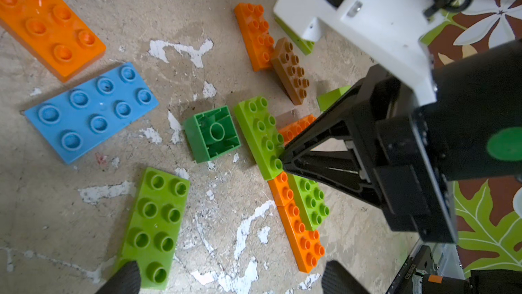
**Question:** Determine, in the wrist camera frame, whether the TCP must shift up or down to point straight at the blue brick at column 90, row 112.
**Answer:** Up from the camera's view.

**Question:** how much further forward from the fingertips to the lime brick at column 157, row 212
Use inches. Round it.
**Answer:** Roughly 2 inches.

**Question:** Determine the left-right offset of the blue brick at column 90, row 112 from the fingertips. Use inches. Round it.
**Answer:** Best guess: 3 inches to the left.

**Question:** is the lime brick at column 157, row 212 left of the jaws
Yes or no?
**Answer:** Yes.

